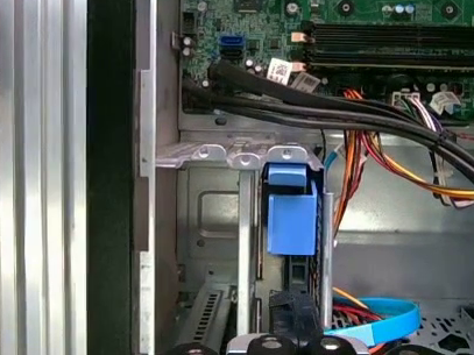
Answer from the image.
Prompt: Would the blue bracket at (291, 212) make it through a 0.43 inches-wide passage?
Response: no

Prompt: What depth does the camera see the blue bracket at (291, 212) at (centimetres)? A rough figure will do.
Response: ~20 centimetres

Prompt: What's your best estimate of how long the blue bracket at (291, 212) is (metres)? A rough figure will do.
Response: ~0.04 metres

